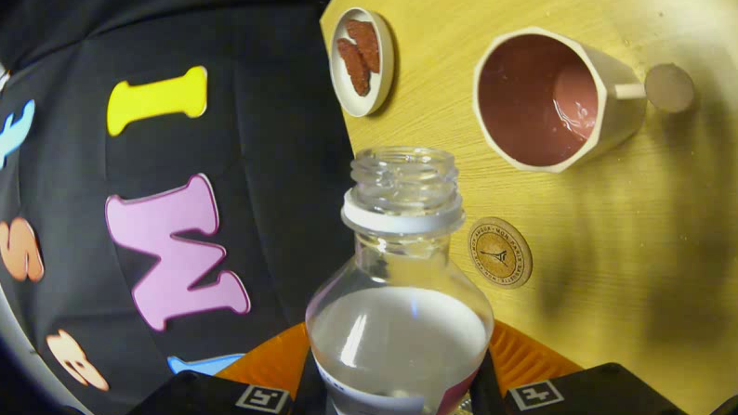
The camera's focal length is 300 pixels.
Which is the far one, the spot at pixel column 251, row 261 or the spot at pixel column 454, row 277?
Comparing the spot at pixel column 454, row 277 and the spot at pixel column 251, row 261, the more distant object is the spot at pixel column 251, row 261.
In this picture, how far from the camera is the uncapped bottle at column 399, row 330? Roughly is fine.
From the lens, the uncapped bottle at column 399, row 330 is about 83 millimetres away.
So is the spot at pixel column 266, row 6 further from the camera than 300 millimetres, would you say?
yes
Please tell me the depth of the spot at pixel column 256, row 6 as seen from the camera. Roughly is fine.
The camera is separated from the spot at pixel column 256, row 6 by 690 millimetres.
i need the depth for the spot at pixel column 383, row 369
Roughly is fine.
The estimated depth of the spot at pixel column 383, row 369 from the camera is 79 millimetres.
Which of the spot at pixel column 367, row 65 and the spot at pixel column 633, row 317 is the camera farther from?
Measured from the camera, the farther of the spot at pixel column 367, row 65 and the spot at pixel column 633, row 317 is the spot at pixel column 367, row 65.
